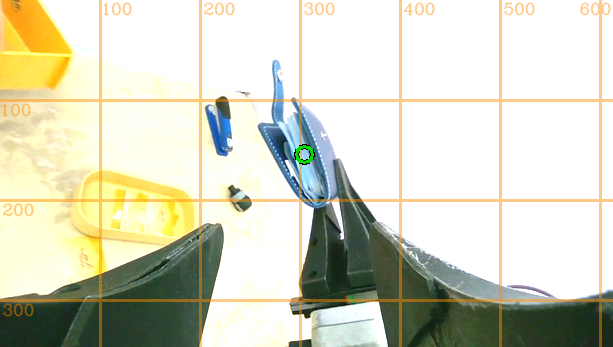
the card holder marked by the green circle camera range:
21cm
